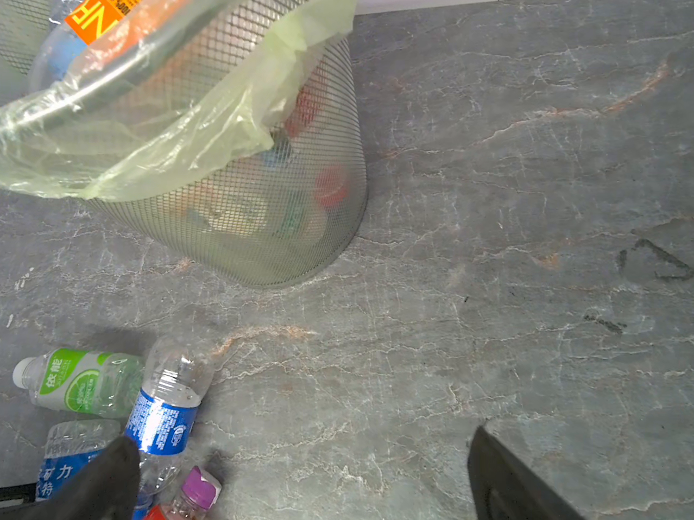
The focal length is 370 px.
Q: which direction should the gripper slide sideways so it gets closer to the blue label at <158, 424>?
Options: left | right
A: left
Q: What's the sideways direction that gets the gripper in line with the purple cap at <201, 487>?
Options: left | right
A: left
